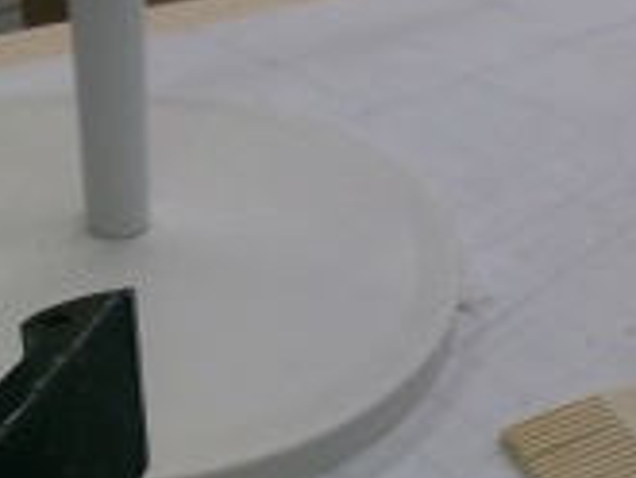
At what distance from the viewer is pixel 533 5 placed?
0.558m

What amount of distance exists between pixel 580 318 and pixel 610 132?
0.158 meters

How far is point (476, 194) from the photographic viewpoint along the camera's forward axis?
318 mm

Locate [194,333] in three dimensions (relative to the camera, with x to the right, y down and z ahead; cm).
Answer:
(-3.1, 2.4, 21.4)

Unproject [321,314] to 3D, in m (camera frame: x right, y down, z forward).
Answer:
(0.001, 0.020, 0.225)

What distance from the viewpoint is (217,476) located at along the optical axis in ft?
0.576

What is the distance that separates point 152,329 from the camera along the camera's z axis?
0.213 metres

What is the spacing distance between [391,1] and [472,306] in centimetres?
32.2

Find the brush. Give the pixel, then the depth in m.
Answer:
(618,441), 0.204 m

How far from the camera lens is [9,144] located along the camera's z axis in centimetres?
29.3

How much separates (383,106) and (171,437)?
0.773 feet

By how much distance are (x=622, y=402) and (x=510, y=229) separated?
0.094 m

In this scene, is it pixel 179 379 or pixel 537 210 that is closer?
pixel 179 379

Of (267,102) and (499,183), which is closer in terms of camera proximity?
(499,183)

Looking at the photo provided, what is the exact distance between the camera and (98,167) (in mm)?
239

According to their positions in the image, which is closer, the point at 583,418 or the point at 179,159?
the point at 583,418

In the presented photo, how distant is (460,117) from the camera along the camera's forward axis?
0.381 meters

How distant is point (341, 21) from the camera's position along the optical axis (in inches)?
19.08
